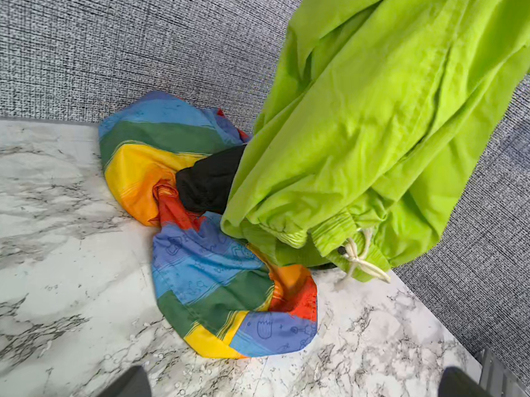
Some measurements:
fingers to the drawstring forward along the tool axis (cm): 16
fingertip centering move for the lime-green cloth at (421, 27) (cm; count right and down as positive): (8, -10)
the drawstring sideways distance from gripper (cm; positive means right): 5
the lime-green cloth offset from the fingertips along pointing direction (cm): 15
